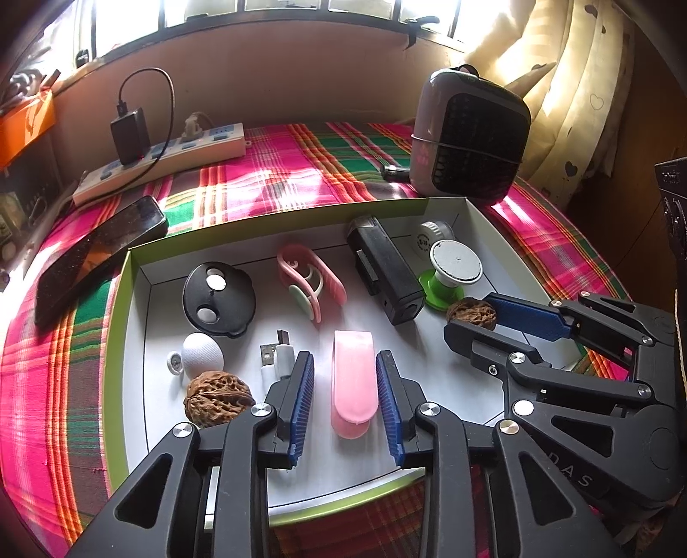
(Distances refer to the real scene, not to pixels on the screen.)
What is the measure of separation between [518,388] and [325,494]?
0.092 meters

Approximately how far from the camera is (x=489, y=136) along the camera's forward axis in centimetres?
17.8

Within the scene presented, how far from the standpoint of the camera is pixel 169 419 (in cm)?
10.0

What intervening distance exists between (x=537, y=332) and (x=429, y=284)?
7.6 cm

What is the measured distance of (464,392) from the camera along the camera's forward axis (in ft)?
0.415

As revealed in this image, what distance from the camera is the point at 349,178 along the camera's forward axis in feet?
0.824

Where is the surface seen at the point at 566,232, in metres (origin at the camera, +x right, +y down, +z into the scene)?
(0.309, -0.083, 0.265)

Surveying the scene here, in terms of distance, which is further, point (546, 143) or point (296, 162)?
point (546, 143)

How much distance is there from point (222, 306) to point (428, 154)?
0.657 feet

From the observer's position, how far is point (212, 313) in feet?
0.399

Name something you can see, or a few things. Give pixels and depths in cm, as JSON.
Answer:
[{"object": "white ball", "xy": [202, 354], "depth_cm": 10.2}, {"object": "tray", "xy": [129, 344], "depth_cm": 10.4}, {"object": "USB plug", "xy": [279, 352], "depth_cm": 11.7}]

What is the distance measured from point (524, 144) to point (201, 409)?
0.308 metres

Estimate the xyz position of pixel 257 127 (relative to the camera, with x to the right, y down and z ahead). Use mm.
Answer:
(-136, -259, 344)

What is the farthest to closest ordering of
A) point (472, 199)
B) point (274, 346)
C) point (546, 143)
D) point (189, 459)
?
point (546, 143) > point (472, 199) > point (274, 346) > point (189, 459)

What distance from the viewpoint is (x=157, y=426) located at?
0.313 feet

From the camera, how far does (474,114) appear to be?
0.541ft

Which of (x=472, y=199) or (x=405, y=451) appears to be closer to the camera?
(x=405, y=451)

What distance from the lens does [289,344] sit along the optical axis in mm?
129
